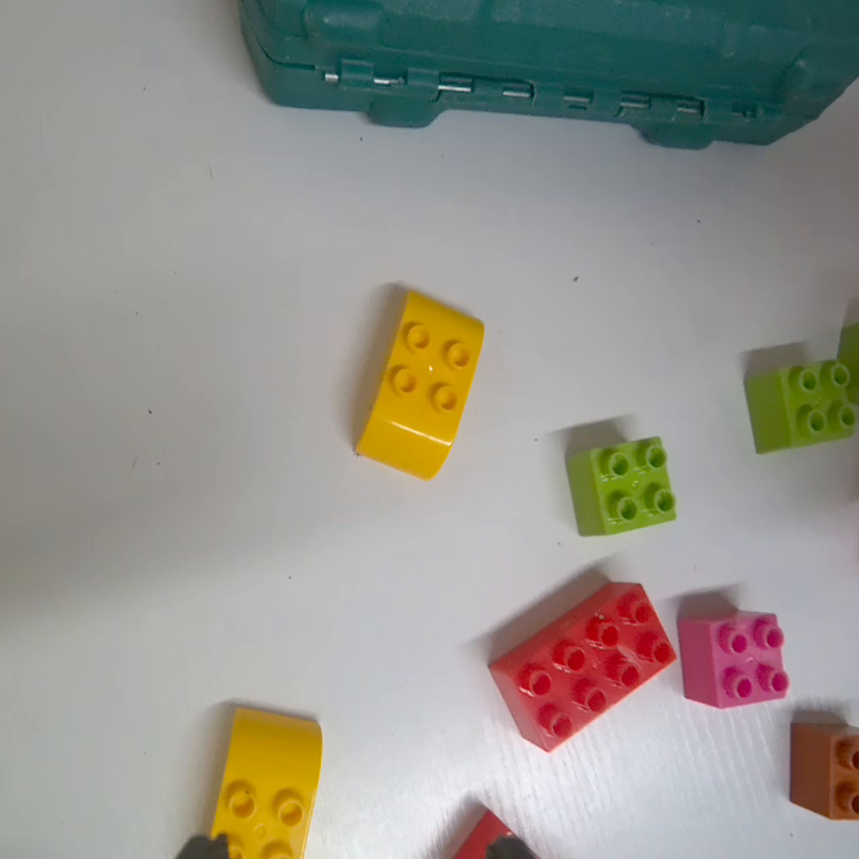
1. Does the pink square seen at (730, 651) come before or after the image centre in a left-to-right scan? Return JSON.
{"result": "after"}
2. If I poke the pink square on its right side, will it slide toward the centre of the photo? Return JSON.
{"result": "yes"}
